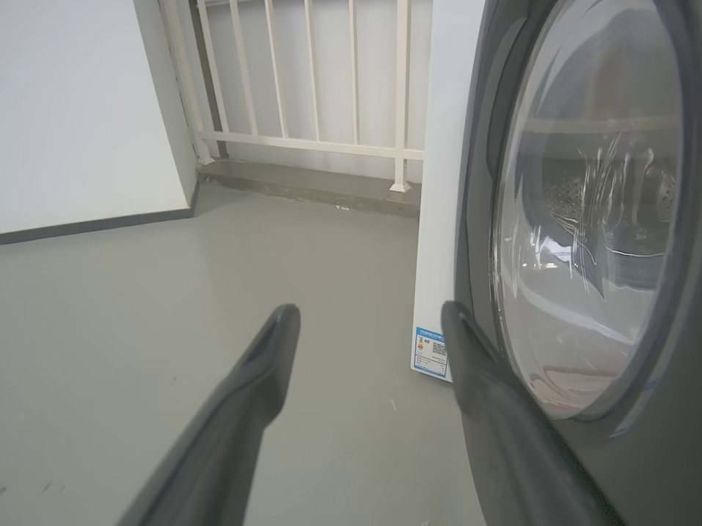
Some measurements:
Along the viewing direction, how far away is the spot at (243, 329)?
~86.1 centimeters
Along the viewing direction, how far away is the spot at (189, 385)?
~73.2 centimeters
Along the viewing direction, how far away is the spot at (226, 106)?
~153.1 centimeters
Along the viewing direction, how far away is the spot at (36, 351)?
~83.6 centimeters
Along the viewing direction, how far away is the spot at (250, 169)?
~159.9 centimeters
